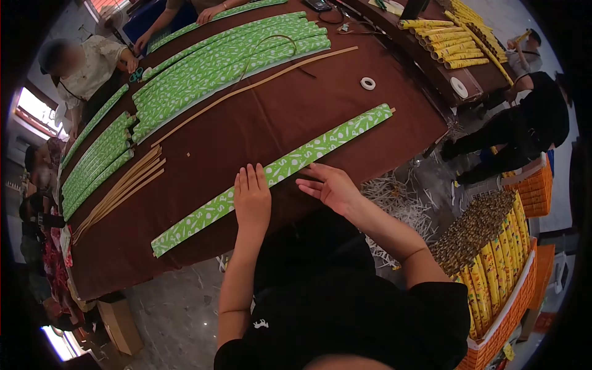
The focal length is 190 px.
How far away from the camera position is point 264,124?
441 mm

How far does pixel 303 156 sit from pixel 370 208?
0.172 m

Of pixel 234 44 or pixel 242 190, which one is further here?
pixel 234 44

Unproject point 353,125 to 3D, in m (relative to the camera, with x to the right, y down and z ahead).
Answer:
(0.131, -0.137, 0.405)

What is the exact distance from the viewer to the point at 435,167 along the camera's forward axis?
3.874 ft

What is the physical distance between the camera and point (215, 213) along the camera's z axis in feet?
1.214

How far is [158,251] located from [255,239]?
26.6cm

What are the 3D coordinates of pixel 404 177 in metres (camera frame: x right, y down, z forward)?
(0.764, -0.055, 1.179)

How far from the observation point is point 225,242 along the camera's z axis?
1.346 feet

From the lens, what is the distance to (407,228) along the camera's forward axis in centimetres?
32.2

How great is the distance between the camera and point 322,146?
15.63 inches

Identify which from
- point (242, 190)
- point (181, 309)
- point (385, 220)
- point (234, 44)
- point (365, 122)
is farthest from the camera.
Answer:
point (181, 309)

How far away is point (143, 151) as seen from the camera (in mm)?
431

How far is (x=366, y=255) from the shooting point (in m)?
0.520

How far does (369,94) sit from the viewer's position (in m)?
0.458

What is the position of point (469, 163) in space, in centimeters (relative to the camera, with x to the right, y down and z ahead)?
(164.1, -20.6, 121.5)

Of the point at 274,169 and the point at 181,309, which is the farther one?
the point at 181,309

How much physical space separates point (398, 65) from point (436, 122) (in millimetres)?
237

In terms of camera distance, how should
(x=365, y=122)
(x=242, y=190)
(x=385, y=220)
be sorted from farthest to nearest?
1. (x=365, y=122)
2. (x=242, y=190)
3. (x=385, y=220)

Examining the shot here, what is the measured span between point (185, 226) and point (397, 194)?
1217 mm

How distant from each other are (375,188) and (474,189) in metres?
1.047

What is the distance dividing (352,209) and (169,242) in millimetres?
405

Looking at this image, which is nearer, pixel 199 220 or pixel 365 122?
pixel 199 220
